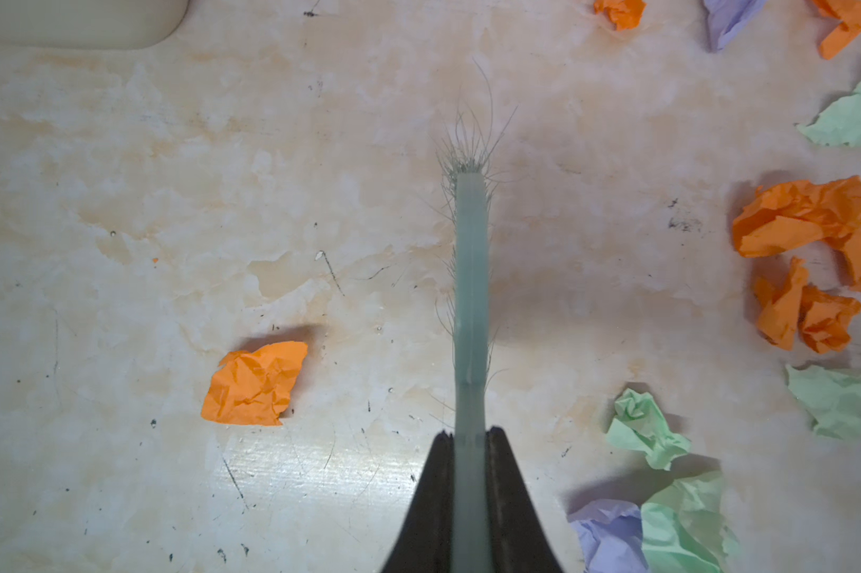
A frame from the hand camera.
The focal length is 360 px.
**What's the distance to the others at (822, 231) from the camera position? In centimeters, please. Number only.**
24.0

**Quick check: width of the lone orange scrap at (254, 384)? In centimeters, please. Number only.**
4.9

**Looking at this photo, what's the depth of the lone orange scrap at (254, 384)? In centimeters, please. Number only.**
22.5

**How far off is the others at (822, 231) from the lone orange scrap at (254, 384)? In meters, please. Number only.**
0.386

